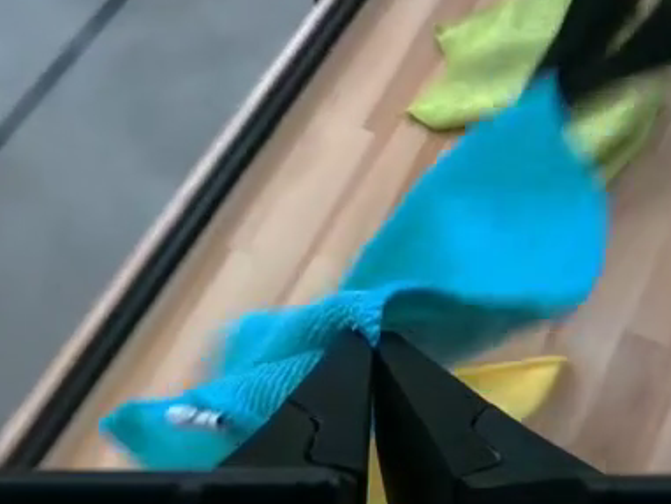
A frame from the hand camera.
**Need the farther of point (25, 383) and point (16, 39) from the camera.**
point (16, 39)

**What's the camera's distance to point (629, 147)? [cm] Round it.**
44 cm

**is point (457, 133) nearer to camera compared to point (55, 259)
(yes/no)**
yes

**Need depth of point (404, 374) from the camera. [cm] Round it.**
8 cm

**Work out how far point (164, 62) is from the camera's viewpoint. [cm] Round it.**
175 cm

